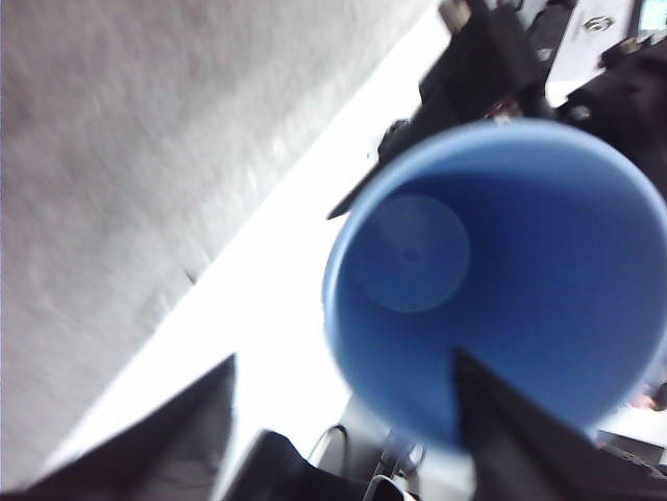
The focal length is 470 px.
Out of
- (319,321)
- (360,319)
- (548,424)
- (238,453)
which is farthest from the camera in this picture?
(319,321)

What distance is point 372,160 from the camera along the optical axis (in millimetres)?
419

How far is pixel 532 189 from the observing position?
0.13 m

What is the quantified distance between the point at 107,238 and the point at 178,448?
159 mm

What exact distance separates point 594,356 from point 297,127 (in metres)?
0.25

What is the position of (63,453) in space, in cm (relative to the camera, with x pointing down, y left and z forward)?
(8.9, 12.3, 20.7)

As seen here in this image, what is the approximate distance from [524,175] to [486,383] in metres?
0.06

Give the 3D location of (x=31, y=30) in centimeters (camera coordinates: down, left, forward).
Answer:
(-8.3, 11.9, 17.9)

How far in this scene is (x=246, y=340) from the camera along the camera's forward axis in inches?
11.85

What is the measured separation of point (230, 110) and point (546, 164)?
7.97 inches

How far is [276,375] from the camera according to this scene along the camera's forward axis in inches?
13.11

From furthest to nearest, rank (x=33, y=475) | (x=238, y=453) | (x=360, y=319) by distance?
1. (x=238, y=453)
2. (x=33, y=475)
3. (x=360, y=319)

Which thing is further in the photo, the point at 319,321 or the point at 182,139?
the point at 319,321

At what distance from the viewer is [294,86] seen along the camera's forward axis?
316mm

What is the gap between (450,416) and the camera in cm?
12.0

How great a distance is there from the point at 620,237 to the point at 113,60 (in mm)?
208

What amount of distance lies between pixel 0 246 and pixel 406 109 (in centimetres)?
37.3

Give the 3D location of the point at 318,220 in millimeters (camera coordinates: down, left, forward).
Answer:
(-22, 21, 356)

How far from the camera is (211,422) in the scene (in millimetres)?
97

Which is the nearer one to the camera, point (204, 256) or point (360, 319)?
point (360, 319)

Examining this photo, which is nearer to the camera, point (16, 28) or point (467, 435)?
point (467, 435)

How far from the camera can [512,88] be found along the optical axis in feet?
0.68

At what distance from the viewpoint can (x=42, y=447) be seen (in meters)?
0.20
